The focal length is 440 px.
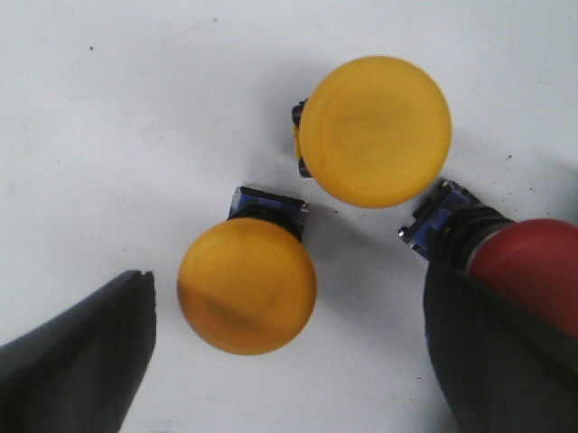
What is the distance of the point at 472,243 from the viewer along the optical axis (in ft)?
0.45

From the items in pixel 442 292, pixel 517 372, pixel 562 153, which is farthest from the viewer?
pixel 562 153

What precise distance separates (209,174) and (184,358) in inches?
3.37

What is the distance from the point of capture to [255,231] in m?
0.12

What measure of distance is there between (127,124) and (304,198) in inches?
3.23

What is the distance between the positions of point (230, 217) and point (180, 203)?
3.9 centimetres

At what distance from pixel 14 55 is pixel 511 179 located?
215 mm

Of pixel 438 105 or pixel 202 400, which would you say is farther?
pixel 202 400

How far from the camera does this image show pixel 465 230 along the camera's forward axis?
147 mm

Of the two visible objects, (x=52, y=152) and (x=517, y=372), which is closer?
(x=517, y=372)

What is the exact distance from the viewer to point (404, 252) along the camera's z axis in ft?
0.64

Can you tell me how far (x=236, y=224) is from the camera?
0.393 feet

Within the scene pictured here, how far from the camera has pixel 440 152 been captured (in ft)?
0.37

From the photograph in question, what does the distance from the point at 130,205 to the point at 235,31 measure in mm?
87

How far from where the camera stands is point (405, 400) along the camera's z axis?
0.20 meters

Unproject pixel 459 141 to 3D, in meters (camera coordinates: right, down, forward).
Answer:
(0.071, -0.023, 0.187)

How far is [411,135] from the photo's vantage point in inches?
4.40

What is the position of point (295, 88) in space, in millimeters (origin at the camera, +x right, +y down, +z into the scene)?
(2, -45, 185)

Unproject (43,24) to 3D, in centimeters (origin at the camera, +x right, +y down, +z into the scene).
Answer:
(-10.2, -7.1, 18.5)

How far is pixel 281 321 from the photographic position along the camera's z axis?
0.396ft

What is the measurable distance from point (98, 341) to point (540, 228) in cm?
10.7

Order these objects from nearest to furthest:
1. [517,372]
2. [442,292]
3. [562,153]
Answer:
[517,372]
[442,292]
[562,153]

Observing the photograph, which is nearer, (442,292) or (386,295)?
(442,292)
